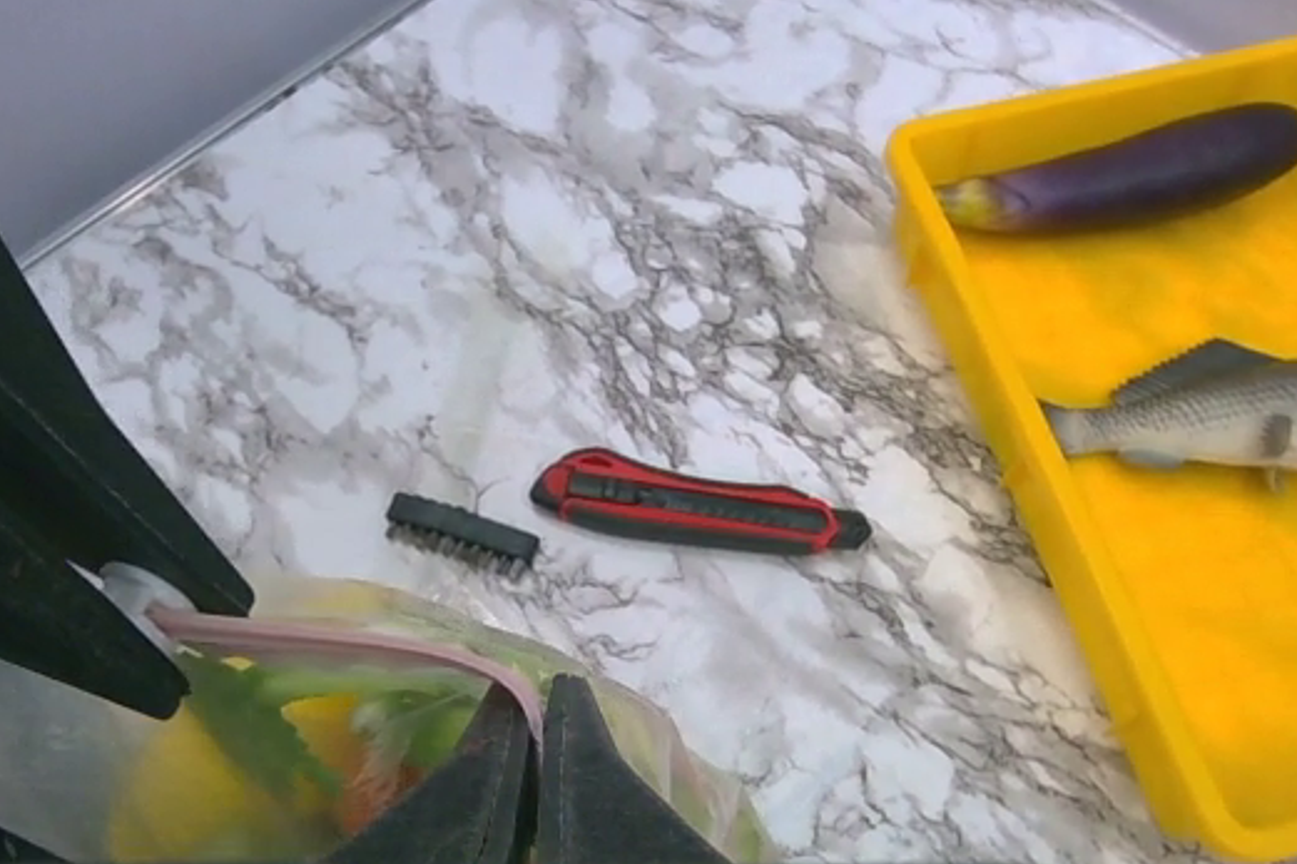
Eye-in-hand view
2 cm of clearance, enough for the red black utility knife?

nope

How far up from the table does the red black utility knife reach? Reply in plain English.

In this pose, the height of the red black utility knife is 2.0 cm.

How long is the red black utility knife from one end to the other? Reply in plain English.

Tip to tip, the red black utility knife measures about 15.8 cm.

